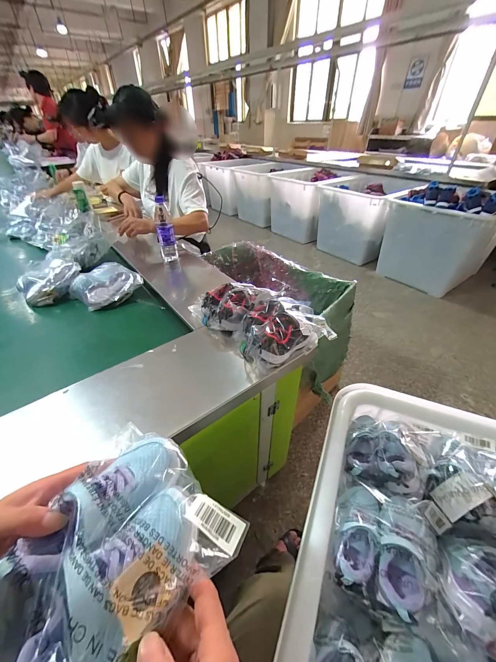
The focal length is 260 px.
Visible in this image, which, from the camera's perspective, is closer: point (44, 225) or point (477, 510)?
point (477, 510)

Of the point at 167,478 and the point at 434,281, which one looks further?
the point at 434,281

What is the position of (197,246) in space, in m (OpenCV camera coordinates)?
(-0.273, -0.455, 1.383)

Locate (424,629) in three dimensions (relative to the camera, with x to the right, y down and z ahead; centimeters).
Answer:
(23.9, 40.4, 34.9)

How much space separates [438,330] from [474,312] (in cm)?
43.5

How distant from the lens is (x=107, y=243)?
117.3cm

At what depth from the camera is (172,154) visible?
3.464 feet

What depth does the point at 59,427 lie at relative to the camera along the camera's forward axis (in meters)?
0.51

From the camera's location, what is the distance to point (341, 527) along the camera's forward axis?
1.376 ft

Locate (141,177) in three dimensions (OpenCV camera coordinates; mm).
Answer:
(-523, -752, 1260)

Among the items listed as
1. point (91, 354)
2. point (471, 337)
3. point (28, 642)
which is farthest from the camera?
point (471, 337)

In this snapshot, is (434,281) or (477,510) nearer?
(477,510)

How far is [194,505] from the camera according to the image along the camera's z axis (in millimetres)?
236

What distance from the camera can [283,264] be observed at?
49.83 inches

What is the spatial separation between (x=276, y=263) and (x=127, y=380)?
950 mm

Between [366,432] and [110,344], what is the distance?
0.67 metres

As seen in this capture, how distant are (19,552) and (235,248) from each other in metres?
1.33

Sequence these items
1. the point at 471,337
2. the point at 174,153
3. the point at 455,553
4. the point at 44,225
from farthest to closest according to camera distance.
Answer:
the point at 471,337
the point at 44,225
the point at 174,153
the point at 455,553

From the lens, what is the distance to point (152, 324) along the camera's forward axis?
75.7 cm

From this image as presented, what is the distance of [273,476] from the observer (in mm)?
1066

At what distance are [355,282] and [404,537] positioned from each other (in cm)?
86.2

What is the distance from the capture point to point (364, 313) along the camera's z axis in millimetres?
1988

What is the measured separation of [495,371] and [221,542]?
1.96m
